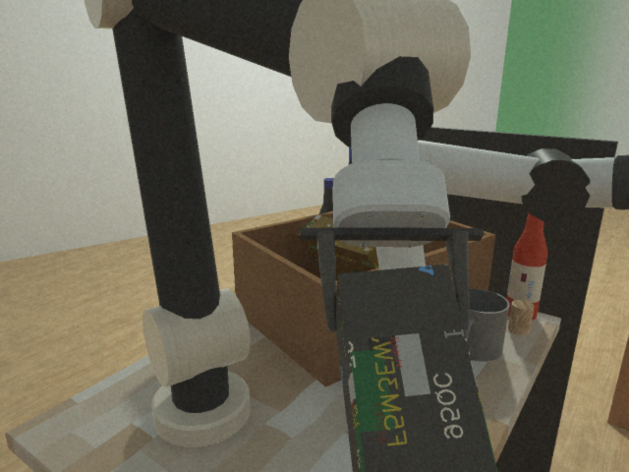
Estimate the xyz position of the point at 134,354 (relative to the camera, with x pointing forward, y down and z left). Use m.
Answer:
(2.336, 0.562, 0.856)

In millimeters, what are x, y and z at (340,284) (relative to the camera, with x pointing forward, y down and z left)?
(282, 28, -15)

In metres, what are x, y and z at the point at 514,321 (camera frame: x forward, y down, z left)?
(0.911, 0.157, -0.370)

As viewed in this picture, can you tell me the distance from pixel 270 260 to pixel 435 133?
768mm

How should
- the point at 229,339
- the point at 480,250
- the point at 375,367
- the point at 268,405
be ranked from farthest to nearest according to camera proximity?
the point at 480,250
the point at 268,405
the point at 229,339
the point at 375,367

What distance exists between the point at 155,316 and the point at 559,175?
0.52 meters

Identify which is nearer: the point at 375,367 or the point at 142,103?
the point at 375,367

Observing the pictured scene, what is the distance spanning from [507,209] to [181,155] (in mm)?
1004

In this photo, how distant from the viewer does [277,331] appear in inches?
33.96

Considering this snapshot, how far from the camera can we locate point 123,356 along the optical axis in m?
2.32

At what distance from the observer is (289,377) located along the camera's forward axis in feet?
2.59

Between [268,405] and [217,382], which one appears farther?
[268,405]

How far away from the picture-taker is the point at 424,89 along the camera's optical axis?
0.36m

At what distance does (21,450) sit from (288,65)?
1.988ft

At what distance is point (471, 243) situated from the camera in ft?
2.92

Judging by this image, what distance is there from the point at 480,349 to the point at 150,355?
0.53m

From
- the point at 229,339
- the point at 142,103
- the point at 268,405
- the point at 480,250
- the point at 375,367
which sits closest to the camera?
the point at 375,367

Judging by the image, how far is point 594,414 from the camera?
194.7 cm

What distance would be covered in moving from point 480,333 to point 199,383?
46.1 cm

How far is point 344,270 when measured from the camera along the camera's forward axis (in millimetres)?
936

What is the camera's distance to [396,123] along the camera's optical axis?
1.150ft

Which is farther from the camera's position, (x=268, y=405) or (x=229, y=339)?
(x=268, y=405)

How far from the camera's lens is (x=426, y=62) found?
1.238 ft
